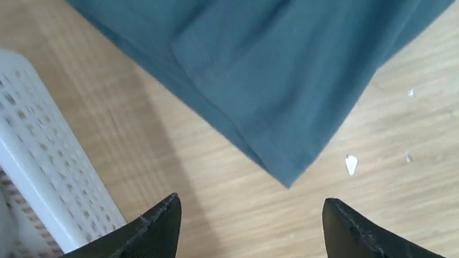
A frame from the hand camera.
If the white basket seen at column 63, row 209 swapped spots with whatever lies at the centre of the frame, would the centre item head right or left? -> Left.
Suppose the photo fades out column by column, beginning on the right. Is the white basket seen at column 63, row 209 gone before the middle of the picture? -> No.
